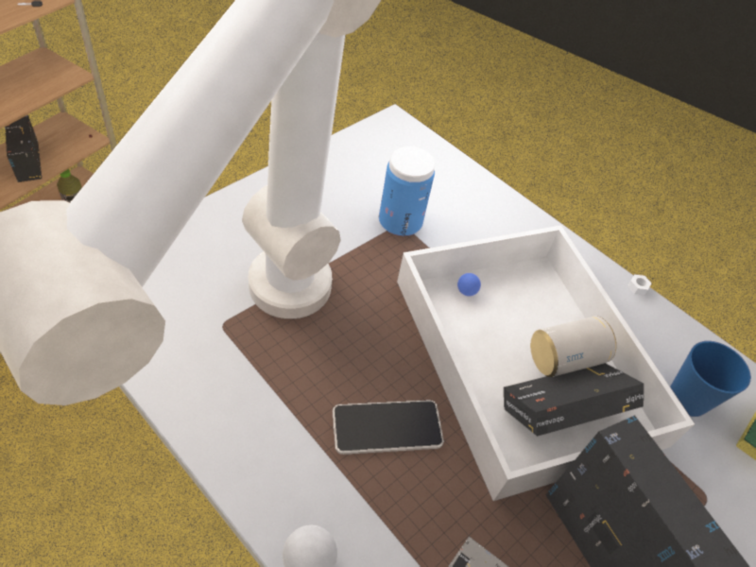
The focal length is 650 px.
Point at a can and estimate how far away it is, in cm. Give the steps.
Location: (573, 346)
Edge pixels: (532, 356), (614, 335)
Apparent size = sqrt((614 - 532)^2 + (356 - 335)^2) = 85 px
Actual size ≈ 12.5 cm
Depth = focal length * actual size / apparent size = 650 * 12.5 / 85 = 95.6 cm
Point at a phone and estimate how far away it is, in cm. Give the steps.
Location: (386, 427)
Edge pixels: (333, 430), (440, 423)
Apparent size = sqrt((440 - 333)^2 + (430 - 423)^2) = 107 px
Actual size ≈ 15.6 cm
Depth = focal length * actual size / apparent size = 650 * 15.6 / 107 = 94.8 cm
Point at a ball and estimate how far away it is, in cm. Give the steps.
Location: (310, 548)
Edge pixels: (283, 546), (335, 546)
Apparent size = 335 - 283 = 52 px
Actual size ≈ 6.2 cm
Depth = focal length * actual size / apparent size = 650 * 6.2 / 52 = 77.5 cm
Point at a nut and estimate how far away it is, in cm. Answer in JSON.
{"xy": [642, 286], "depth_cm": 116.1}
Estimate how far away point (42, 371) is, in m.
0.435
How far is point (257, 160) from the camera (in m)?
2.672
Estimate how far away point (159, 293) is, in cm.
105.1
